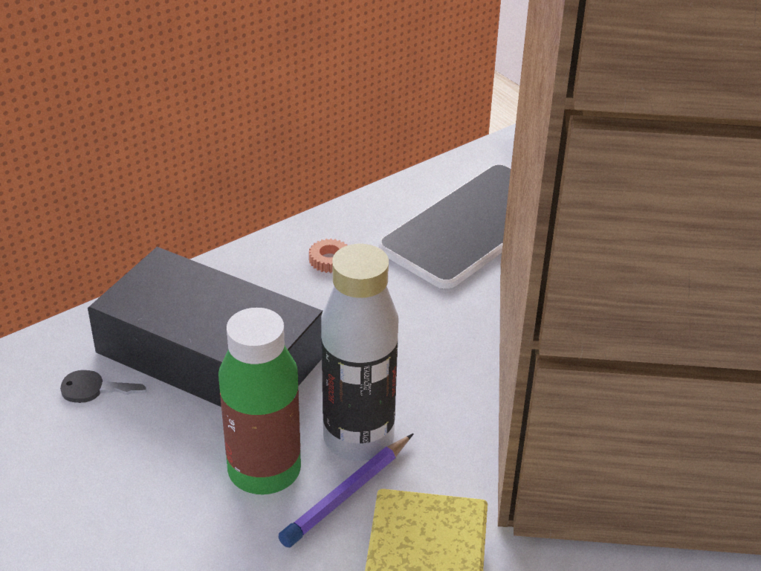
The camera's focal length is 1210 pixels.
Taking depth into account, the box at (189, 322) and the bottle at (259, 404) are 11.9 cm apart.
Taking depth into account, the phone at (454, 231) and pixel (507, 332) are 17.3 cm apart.
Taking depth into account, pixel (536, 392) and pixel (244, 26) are 74.5 cm apart.
